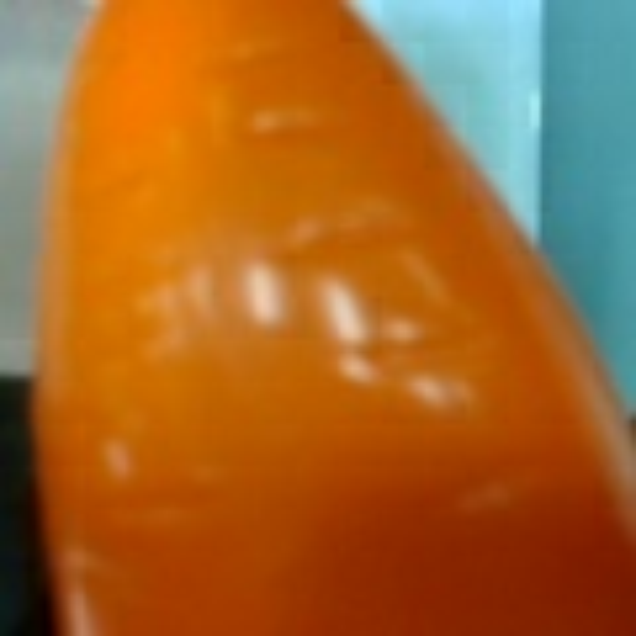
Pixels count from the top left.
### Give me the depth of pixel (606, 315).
15.7 cm

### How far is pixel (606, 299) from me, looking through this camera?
15.6 cm

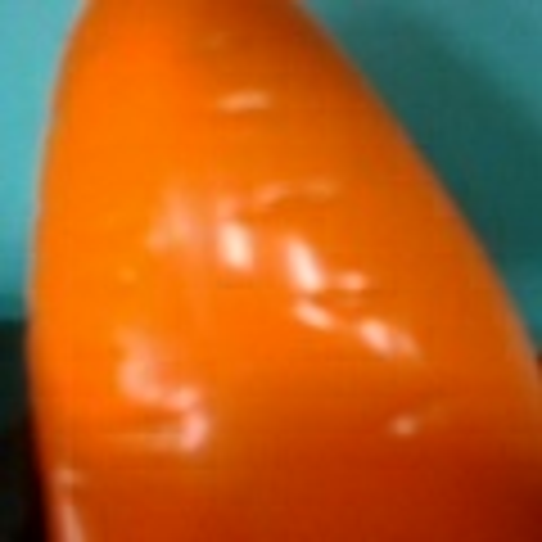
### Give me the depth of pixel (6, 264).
15.2 cm

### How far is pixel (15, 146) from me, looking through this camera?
15.2 cm

